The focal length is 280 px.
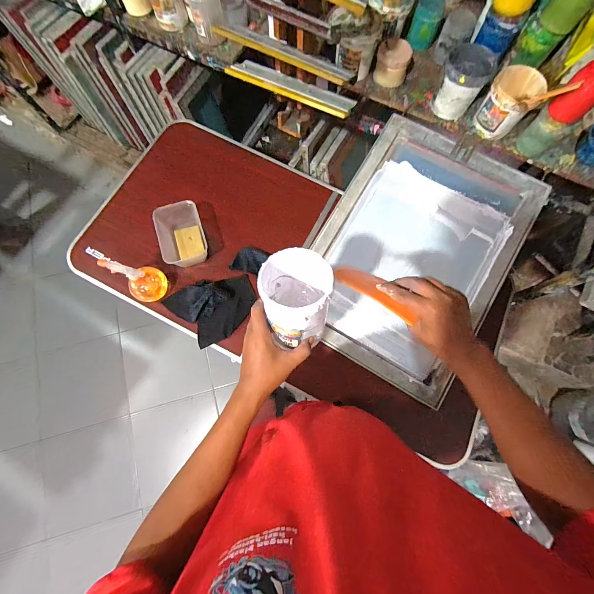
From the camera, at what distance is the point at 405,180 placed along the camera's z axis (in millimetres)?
814

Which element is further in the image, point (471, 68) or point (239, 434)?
point (471, 68)

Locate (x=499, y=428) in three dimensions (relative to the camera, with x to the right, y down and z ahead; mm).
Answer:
(252, 163, 350)

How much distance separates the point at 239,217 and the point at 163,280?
27.5 centimetres

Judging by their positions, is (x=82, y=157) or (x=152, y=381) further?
(x=82, y=157)

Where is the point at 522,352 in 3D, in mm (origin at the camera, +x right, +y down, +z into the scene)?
(1048, 257, 1311)

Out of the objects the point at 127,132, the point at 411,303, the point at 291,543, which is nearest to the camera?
the point at 291,543

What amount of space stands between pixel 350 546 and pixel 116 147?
6.392 ft

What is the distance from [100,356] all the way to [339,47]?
1.84m

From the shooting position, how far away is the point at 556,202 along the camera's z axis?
0.79m

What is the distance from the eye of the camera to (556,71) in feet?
2.57

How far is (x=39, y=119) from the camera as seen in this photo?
5.272 ft

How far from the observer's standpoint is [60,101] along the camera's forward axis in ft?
5.19

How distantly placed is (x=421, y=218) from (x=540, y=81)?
0.43 m

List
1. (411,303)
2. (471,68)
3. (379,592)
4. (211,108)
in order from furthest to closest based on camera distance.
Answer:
(211,108) → (471,68) → (411,303) → (379,592)

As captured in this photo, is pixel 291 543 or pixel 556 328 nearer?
pixel 291 543

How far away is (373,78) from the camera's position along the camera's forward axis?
2.845 feet

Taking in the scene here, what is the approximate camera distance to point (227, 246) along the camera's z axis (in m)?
0.81

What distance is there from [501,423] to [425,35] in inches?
42.40

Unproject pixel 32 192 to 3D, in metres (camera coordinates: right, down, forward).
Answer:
(-1.470, -0.582, 1.584)

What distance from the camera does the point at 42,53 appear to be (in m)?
1.21

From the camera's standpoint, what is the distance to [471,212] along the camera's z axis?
79.1 centimetres

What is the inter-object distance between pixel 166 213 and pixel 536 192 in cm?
102.1
